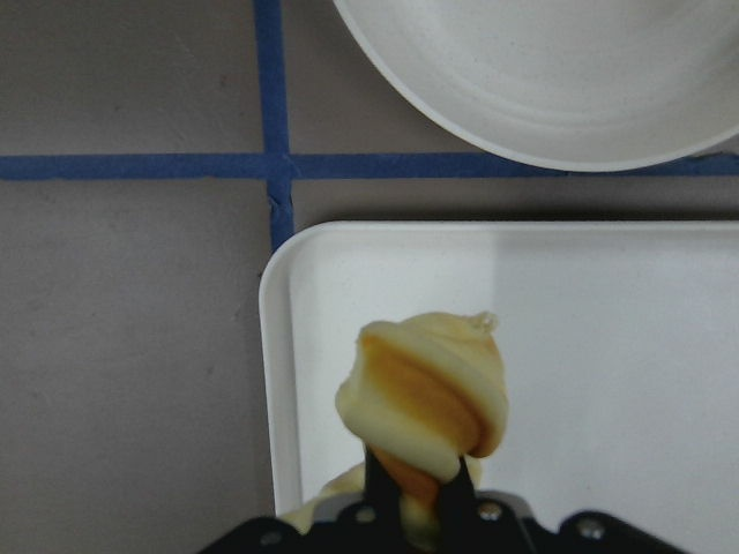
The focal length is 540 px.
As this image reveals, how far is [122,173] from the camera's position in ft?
0.699

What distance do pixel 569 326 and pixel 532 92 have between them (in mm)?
98

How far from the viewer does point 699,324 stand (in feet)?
0.743

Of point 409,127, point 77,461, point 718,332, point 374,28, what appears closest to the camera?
point 374,28

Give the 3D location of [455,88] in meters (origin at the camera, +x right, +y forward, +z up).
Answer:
(0.030, 0.190, 0.068)

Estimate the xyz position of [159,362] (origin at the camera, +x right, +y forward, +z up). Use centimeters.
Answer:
(-9.4, 24.0, -3.8)

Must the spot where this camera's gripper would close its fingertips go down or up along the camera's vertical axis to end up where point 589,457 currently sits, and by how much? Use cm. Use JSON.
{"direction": "down", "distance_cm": 2.5}

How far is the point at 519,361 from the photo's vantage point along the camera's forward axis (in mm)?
234

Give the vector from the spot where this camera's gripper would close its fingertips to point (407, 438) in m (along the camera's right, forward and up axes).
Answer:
(-0.003, -0.027, 0.018)

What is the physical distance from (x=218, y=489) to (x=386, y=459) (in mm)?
161

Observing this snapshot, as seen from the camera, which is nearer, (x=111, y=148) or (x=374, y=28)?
(x=374, y=28)

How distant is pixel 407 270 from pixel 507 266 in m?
0.041

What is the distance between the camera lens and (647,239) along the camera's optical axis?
21.5cm

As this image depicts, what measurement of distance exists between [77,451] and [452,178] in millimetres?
216

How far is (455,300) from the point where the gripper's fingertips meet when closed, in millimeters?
84

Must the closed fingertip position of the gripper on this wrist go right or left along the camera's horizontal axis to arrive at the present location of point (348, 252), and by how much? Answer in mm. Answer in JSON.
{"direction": "left", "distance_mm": 22}

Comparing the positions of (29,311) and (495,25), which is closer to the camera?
(495,25)

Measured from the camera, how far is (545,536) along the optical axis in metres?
0.111

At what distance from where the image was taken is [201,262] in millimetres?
225

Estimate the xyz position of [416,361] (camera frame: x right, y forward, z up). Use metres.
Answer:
(0.012, 0.138, -0.021)

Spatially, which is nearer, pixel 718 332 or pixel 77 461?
pixel 718 332

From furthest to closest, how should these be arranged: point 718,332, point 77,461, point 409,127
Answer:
point 77,461, point 718,332, point 409,127

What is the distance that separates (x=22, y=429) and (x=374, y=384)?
0.673 ft

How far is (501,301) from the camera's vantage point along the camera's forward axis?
22.5cm

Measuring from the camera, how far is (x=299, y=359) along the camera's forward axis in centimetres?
23.5

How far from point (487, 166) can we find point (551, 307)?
0.066 m

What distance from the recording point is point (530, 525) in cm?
11.4
